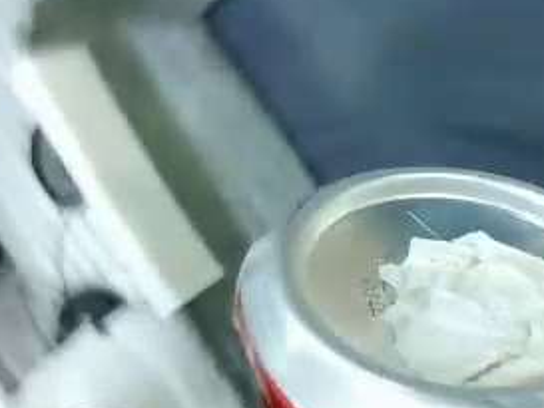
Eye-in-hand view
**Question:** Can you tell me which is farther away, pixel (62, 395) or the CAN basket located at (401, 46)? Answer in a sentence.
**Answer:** For pixel (62, 395) versus the CAN basket located at (401, 46), the deeper object is pixel (62, 395).

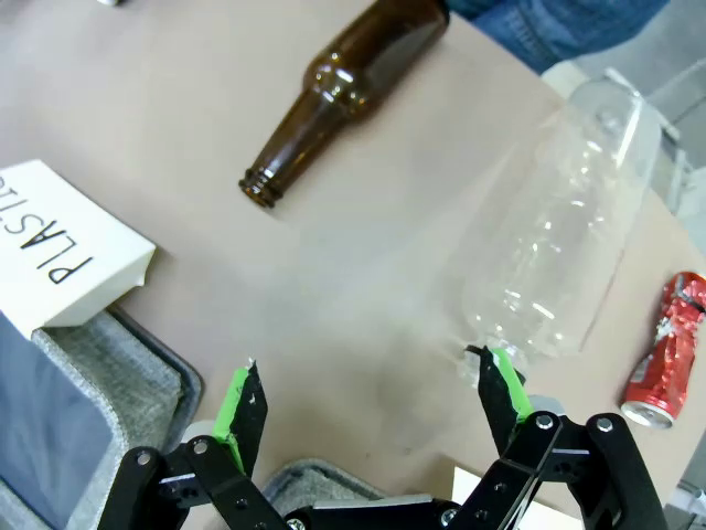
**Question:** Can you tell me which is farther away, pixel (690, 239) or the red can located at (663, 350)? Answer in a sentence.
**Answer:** For pixel (690, 239) versus the red can located at (663, 350), the deeper object is pixel (690, 239).

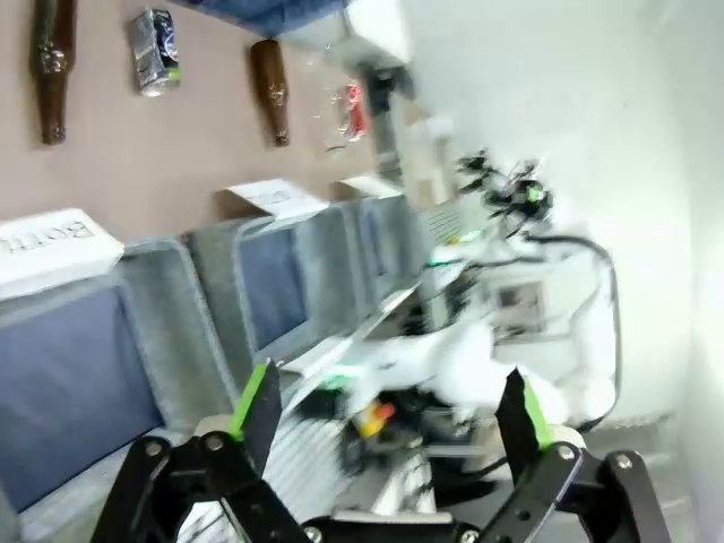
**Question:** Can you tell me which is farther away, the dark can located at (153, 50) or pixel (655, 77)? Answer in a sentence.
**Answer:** For the dark can located at (153, 50) versus pixel (655, 77), the deeper object is pixel (655, 77).

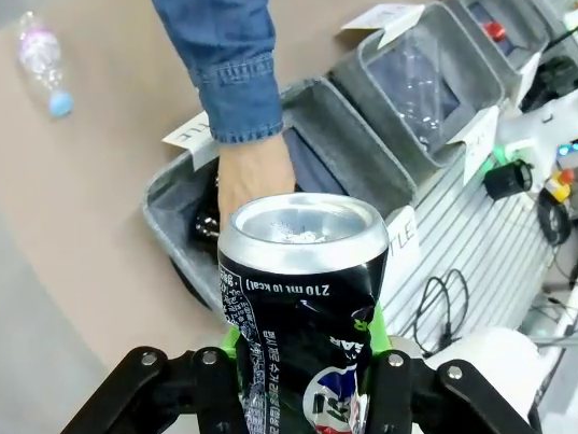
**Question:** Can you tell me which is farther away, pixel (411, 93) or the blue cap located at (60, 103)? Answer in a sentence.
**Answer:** For pixel (411, 93) versus the blue cap located at (60, 103), the deeper object is pixel (411, 93).

